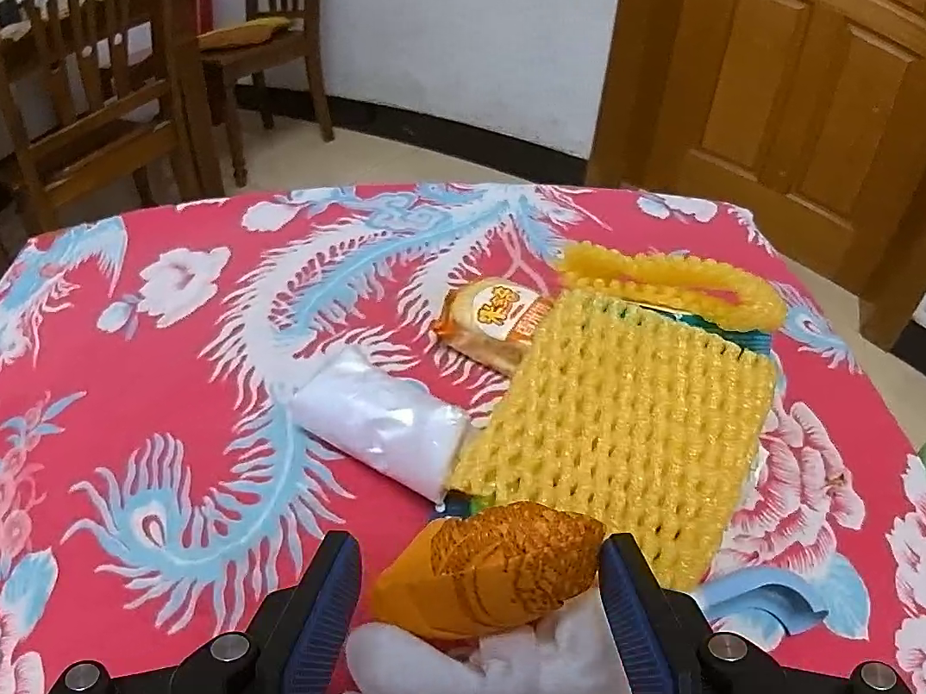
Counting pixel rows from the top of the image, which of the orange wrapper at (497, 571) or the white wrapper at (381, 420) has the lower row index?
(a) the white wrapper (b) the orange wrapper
a

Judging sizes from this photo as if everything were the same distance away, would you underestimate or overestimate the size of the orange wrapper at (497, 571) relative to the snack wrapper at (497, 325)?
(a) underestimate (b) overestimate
b

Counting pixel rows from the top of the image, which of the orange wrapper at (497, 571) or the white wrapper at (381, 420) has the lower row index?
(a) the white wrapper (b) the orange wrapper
a

